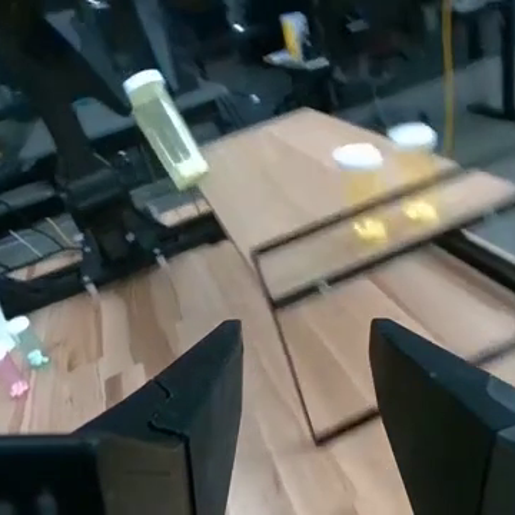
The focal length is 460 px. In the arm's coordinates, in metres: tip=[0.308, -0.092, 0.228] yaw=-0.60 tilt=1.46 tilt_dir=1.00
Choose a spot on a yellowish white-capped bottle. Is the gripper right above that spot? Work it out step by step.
Yellowish white-capped bottle: at (160, 120)
Spot straight below the gripper: below the picture
Error right in the picture ~ -0.061 m
Error up in the picture ~ 0.157 m
Picture right, in the arm's axes = (cos(yaw), sin(yaw)) = (cos(-0.60), sin(-0.60)) = (0.825, -0.565)
Picture up, in the arm's axes = (-sin(yaw), cos(yaw)) = (0.565, 0.825)
Move = error right * picture right + error up * picture up = -0.061 * (0.825, -0.565) + 0.157 * (0.565, 0.825) = (0.038, 0.164) m
Target = tip + move = (0.308, -0.092) + (0.038, 0.164) = (0.346, 0.072) m
Distance to move = sqrt(0.038**2 + 0.164**2) = 0.168 m
Lined up (within 0.02 m)? 0.168 >= 0.02, so no
